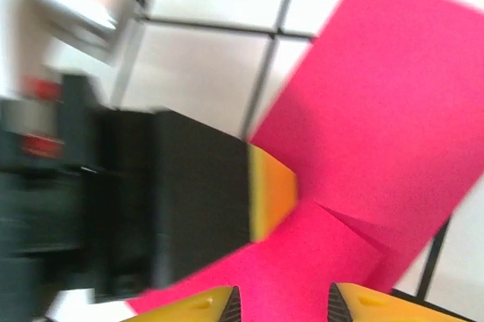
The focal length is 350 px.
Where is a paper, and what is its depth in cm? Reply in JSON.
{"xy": [409, 118], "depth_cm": 14.5}
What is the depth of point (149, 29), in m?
0.216
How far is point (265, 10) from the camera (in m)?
0.182
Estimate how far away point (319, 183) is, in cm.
15.7
